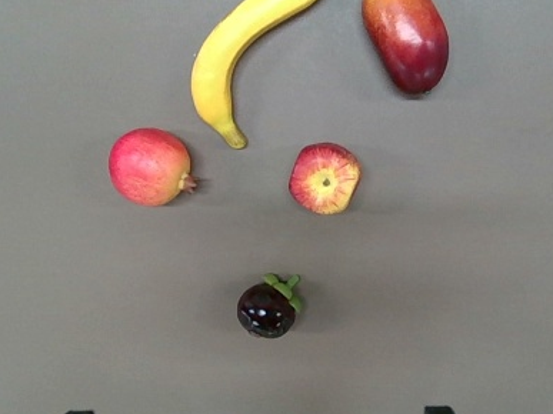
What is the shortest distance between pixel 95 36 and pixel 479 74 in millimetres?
386

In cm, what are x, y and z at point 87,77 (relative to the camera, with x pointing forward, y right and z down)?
(58.1, -19.5, -13.4)

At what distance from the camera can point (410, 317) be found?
597mm

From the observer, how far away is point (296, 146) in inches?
22.43

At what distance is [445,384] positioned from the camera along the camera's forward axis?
0.610m

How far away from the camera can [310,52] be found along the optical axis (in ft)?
1.792

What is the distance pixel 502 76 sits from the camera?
0.527 m

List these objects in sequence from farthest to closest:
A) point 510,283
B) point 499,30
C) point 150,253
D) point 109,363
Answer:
point 109,363 > point 150,253 > point 510,283 > point 499,30

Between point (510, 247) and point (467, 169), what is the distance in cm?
9.6

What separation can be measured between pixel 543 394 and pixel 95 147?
0.560 meters

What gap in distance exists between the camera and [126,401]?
2.195 ft

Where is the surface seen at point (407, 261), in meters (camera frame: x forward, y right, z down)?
(0.583, 0.140, 0.058)

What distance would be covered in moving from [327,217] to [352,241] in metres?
0.037

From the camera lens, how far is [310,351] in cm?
62.2

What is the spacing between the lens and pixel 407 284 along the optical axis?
588 mm

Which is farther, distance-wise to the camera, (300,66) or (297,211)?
(297,211)

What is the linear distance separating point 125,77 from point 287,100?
0.558 ft

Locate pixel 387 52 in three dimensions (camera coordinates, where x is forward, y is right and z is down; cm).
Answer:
(49.4, 10.0, -13.9)

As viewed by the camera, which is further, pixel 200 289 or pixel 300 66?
pixel 200 289

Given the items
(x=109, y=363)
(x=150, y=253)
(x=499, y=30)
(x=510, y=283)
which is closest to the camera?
(x=499, y=30)

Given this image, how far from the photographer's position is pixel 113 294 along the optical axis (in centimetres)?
63.7

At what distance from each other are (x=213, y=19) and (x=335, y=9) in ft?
0.394

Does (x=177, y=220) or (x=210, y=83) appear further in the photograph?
(x=177, y=220)
